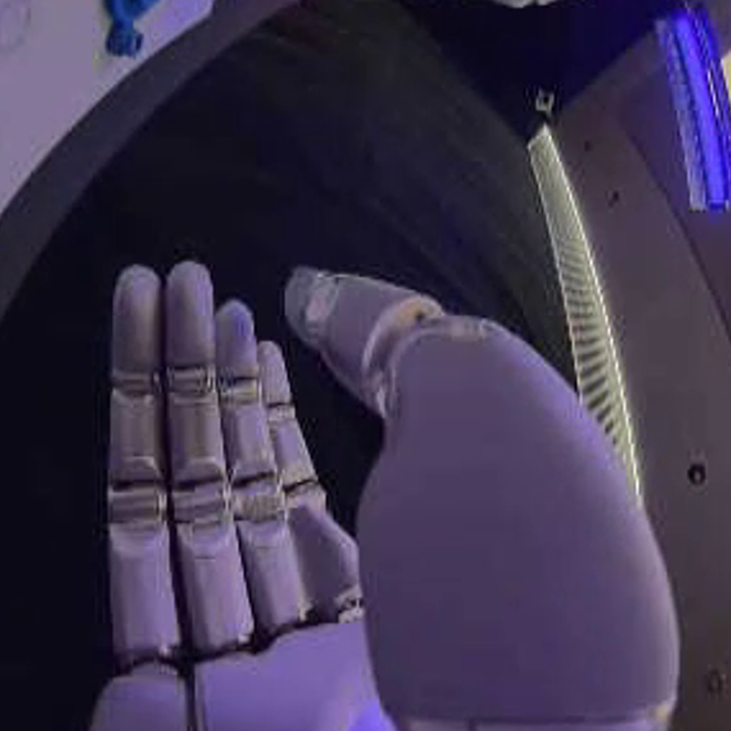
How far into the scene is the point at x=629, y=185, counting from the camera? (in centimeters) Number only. 167.0
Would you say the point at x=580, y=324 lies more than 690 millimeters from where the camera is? yes
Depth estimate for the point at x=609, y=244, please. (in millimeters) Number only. 1759
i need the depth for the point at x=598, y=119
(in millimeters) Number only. 1937
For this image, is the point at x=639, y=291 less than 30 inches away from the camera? no
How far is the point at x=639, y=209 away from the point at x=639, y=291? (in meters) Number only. 0.423
